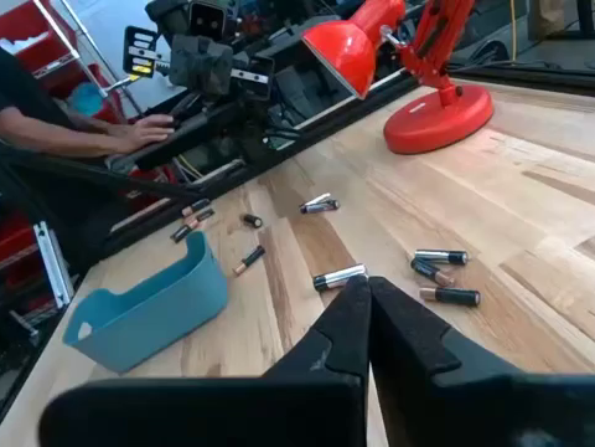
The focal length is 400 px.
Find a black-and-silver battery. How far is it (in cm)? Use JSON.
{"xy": [327, 281], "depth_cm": 36.2}
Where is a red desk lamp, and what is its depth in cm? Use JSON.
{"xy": [438, 119], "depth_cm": 50.4}
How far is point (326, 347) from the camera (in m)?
0.066
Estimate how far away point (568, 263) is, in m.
0.274
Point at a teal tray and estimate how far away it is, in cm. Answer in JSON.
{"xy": [140, 320], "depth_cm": 36.3}
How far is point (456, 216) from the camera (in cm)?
37.1
